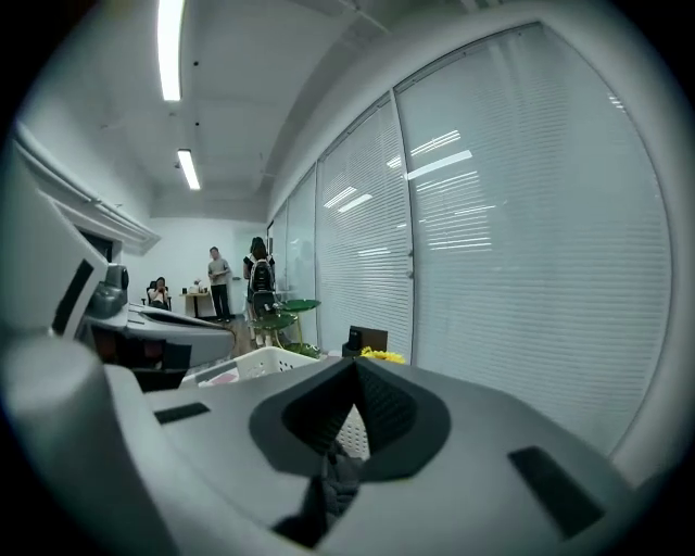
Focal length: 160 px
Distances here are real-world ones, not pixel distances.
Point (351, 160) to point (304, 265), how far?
Between point (351, 160) and point (304, 265), the distance is 1.20 meters.
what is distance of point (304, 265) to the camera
Relative to the camera, point (304, 265) sits at a depth of 1.86 meters.
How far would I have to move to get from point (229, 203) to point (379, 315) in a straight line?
The distance from point (229, 203) to point (379, 315) is 4.57 meters.
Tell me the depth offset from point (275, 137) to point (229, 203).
The depth of point (229, 203) minus the depth of point (275, 137) comes out to 1.32 meters.
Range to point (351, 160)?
From where the picture was taken, point (351, 160) is about 1.14 meters away.
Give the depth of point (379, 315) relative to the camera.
The distance from the camera to point (379, 315) is 0.94 meters.
